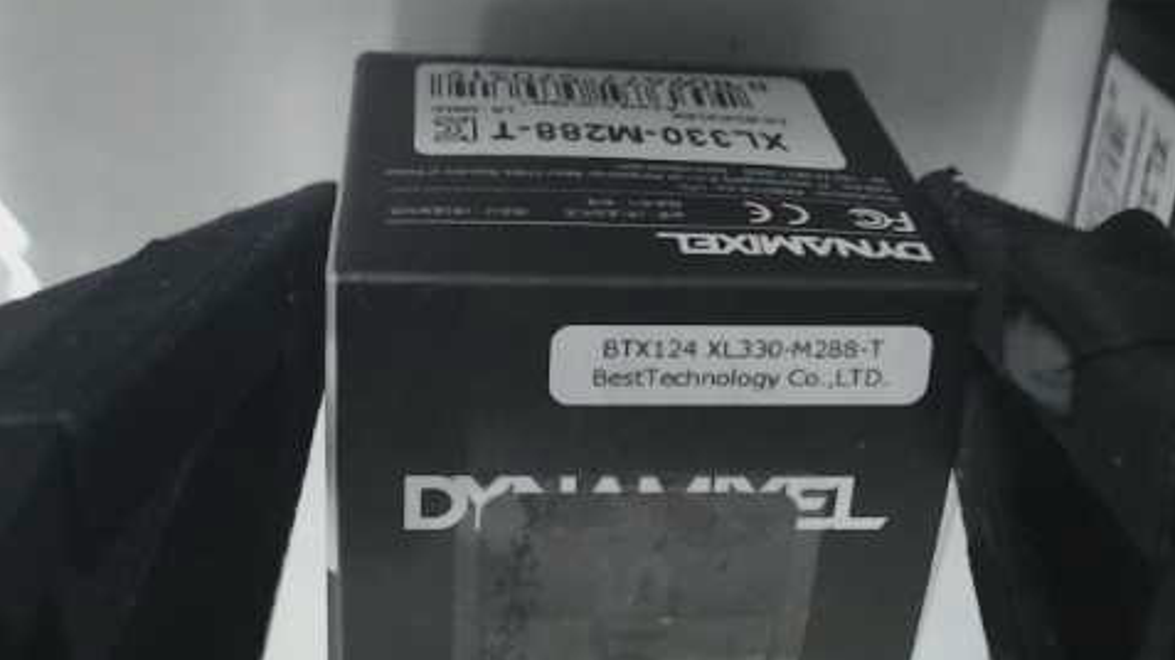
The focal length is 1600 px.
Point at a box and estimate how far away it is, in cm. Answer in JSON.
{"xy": [651, 306], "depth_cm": 13.2}
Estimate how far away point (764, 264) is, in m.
0.135
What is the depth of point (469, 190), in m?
0.143
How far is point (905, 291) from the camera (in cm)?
13.3
